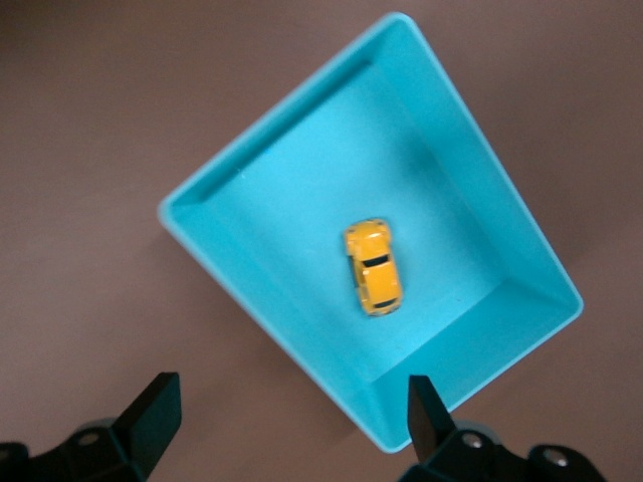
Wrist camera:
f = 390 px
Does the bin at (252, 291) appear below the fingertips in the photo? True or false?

False.

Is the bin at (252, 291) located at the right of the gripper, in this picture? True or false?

False.

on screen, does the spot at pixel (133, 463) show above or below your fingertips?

Below.

